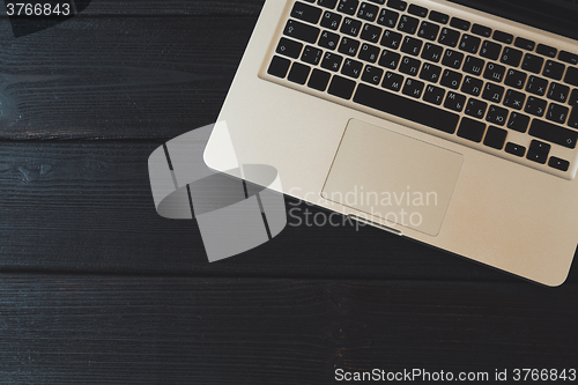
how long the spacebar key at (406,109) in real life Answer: 9.2 centimetres or so.
